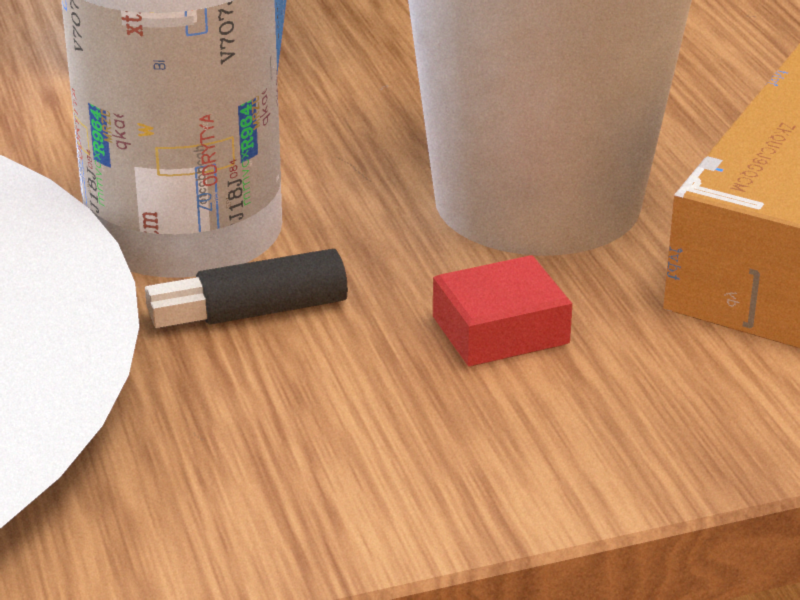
[request] distance the point at [149, 347] and the block near [501, 310]
(in centimetres) Round it.
[reply] 10 cm
[request] What depth would a depth sensor at the camera report for the plug near [250, 289]? (in centimetres) Round it.
[reply] 53 cm
[request] camera to the point at [571, 219] distance pls
(in centimetres) Round it.
[reply] 56 cm
[request] Is the distance from the camera to the point at [420, 121] greater than the distance to the block near [501, 310]? (Y/N)
[reply] Y
[request] At what distance from the camera does the point at [286, 496] appear? (in centimetres) Round it.
[reply] 48 cm
[request] What's the range from the camera to the point at [72, 7]? (in centimetres) Round it.
[reply] 52 cm
[request] How far are the point at [571, 219] and the point at [420, 121] from each other? (in centimetres) Round it.
[reply] 10 cm
[request] From the viewpoint of this shot, is the point at [149, 347] under 40 cm away? (Y/N)
[reply] N
